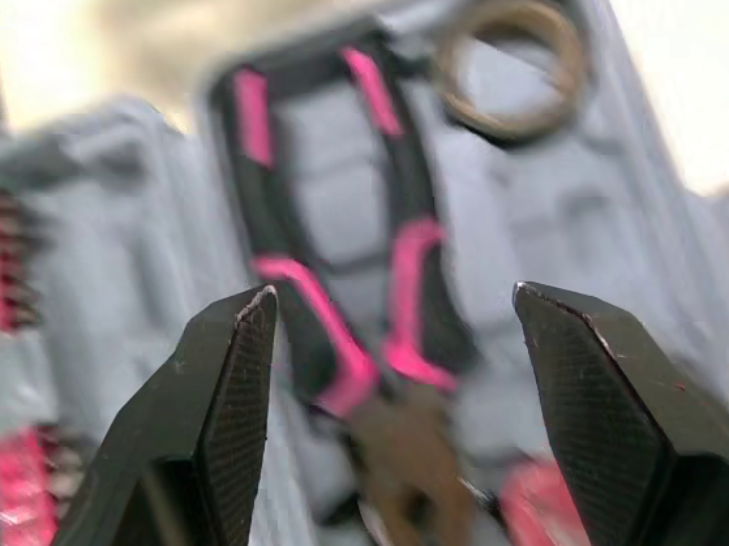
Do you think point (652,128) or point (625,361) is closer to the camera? point (625,361)
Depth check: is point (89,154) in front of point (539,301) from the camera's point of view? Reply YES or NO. NO
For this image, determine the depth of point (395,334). roughly 5.5 inches
